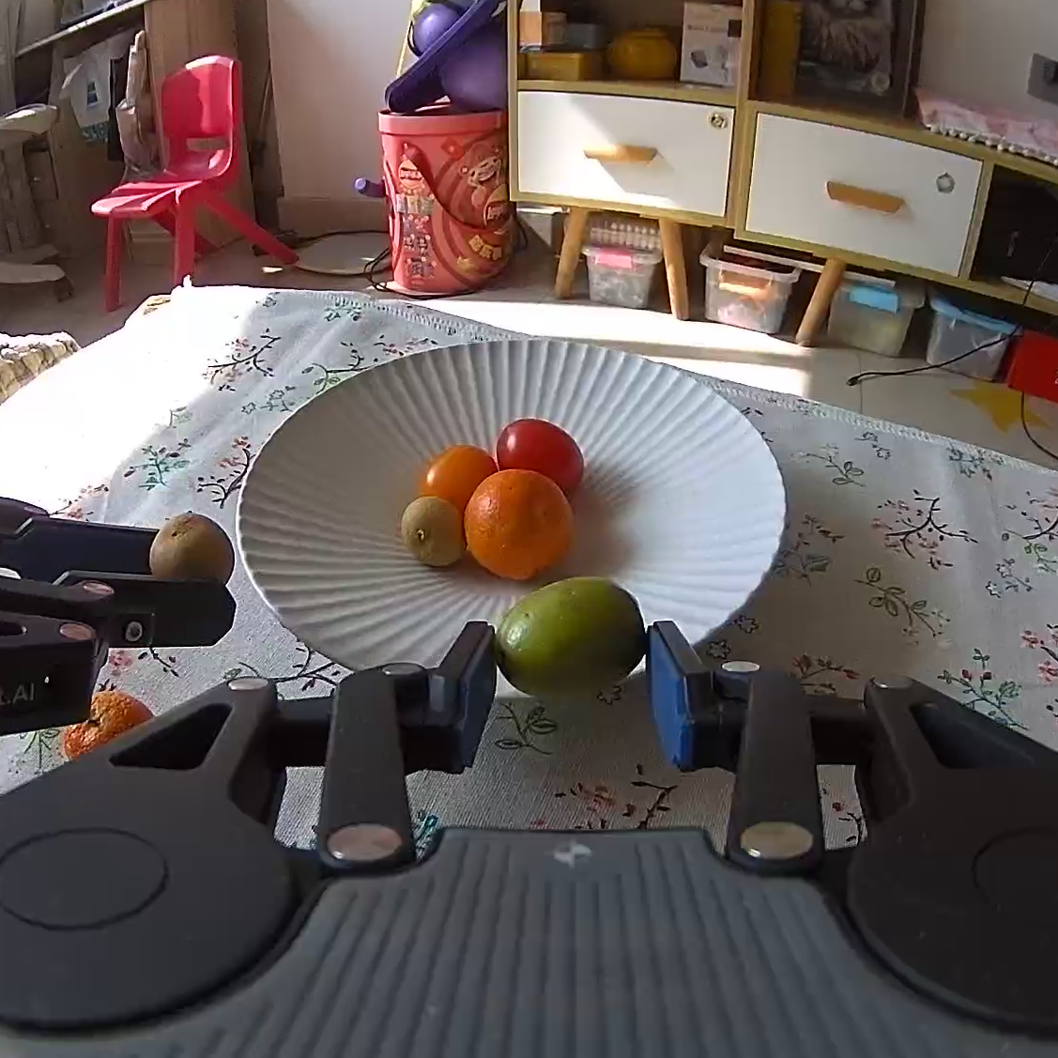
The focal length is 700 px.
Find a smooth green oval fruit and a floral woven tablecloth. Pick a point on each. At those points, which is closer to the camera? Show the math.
Smooth green oval fruit: pixel (572, 634), depth ≈ 13.1 cm
Floral woven tablecloth: pixel (997, 590), depth ≈ 27.1 cm
Comparison: 13.1 < 27.1
Answer: smooth green oval fruit
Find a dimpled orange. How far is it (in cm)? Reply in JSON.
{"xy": [107, 717], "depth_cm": 17.8}
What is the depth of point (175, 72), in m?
1.15
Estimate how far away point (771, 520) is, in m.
0.24
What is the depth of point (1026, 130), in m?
0.83
